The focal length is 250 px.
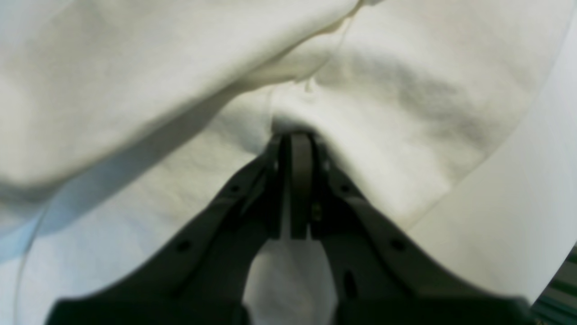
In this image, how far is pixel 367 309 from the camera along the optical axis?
41 millimetres

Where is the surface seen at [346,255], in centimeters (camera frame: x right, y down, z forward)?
(1.7, 2.9, 7.9)

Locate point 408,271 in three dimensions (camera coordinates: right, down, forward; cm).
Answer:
(2.6, 2.4, 5.5)

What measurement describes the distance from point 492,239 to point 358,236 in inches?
4.60

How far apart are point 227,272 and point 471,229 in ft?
0.443

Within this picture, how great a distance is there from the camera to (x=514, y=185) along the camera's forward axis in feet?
0.444

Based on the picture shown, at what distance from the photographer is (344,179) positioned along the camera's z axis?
89 millimetres

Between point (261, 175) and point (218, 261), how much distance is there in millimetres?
36

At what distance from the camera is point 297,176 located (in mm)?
93

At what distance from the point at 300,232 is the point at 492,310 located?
0.214 ft

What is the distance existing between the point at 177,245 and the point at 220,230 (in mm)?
11

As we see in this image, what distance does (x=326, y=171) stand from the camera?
9.2cm

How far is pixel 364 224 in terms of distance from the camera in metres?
0.068

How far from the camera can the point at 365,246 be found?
2.62 inches

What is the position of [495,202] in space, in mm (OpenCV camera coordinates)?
(113, 21, 135)

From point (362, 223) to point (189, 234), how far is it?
47mm

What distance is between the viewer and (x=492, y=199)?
135 millimetres

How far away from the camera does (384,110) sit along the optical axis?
0.119 m
